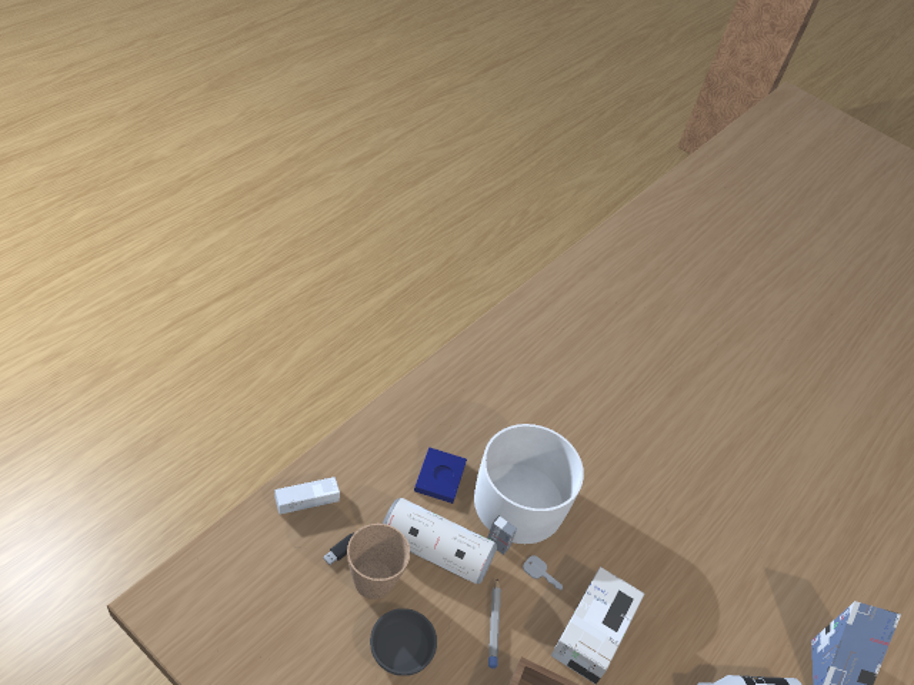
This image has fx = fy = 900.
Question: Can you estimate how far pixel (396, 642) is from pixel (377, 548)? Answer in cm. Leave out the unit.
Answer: 10.9

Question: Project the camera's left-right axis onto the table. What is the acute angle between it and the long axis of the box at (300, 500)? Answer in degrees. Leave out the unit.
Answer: 19

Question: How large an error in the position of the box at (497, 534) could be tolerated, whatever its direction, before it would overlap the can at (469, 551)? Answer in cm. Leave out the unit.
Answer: 1.1

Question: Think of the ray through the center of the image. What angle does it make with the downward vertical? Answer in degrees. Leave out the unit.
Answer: 41

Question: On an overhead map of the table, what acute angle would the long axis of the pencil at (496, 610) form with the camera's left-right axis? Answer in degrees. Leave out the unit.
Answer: 86

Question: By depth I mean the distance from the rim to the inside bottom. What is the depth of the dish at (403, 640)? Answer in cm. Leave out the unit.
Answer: 1.6

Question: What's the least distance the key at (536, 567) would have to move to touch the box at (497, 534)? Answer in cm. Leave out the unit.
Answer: 2.6

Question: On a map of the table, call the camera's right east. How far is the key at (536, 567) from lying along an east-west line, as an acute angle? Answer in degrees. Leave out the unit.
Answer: 40

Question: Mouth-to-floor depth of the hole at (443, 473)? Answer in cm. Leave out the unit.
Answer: 0.3

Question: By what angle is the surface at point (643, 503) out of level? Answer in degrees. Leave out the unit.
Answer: 0

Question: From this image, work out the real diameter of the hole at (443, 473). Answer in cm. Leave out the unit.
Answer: 2.6

